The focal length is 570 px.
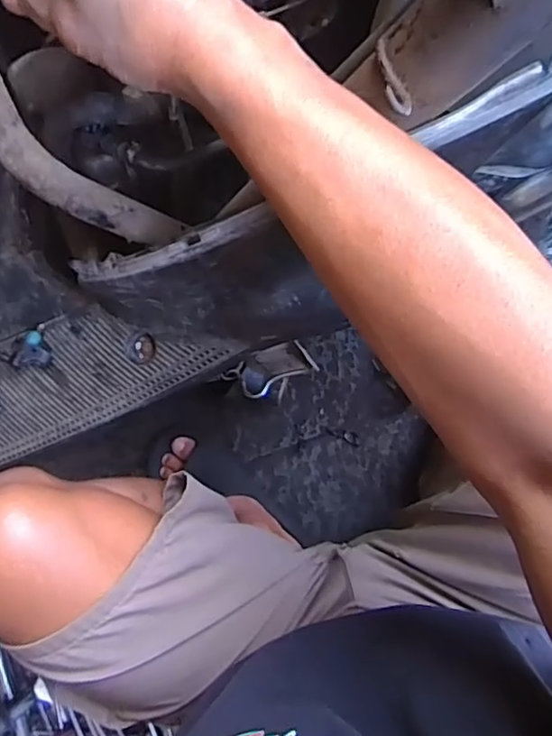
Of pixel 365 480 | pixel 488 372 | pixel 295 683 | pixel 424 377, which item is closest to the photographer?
pixel 488 372

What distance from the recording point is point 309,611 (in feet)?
1.703

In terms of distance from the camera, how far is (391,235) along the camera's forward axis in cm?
23.6

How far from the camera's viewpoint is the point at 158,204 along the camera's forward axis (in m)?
0.424

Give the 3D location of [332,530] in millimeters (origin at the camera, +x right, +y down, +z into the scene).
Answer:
(77, 222, 782)

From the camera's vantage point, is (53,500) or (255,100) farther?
(53,500)

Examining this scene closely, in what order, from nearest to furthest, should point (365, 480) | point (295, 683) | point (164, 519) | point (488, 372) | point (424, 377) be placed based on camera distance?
point (488, 372)
point (424, 377)
point (295, 683)
point (164, 519)
point (365, 480)

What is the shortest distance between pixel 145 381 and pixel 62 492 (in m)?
0.137

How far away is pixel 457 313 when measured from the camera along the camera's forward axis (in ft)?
0.749

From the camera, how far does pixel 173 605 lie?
0.439 metres

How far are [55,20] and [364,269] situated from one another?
0.187m

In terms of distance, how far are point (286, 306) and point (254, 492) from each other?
1.398 ft

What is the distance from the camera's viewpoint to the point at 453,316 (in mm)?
229

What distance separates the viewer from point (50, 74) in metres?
0.408

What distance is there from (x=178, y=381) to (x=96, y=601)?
191mm

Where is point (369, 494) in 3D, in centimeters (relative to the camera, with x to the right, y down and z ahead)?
(12.7, 17.2, 77.8)

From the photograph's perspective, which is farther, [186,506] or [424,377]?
[186,506]

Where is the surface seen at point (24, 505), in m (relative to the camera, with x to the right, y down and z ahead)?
(-0.173, 0.095, 0.394)

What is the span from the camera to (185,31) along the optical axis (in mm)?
248

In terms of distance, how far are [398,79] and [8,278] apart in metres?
0.458

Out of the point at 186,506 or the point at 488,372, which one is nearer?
the point at 488,372

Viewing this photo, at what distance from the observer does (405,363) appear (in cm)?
25.7

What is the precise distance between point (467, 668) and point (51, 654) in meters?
0.275
